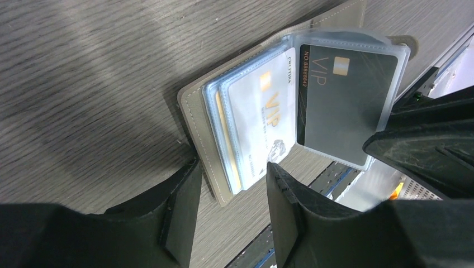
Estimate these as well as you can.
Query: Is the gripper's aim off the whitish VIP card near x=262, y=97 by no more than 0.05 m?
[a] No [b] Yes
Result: [b] Yes
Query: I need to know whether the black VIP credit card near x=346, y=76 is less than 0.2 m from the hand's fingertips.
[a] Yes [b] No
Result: [a] Yes
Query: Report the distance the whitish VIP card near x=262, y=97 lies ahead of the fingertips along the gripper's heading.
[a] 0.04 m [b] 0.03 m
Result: [b] 0.03 m
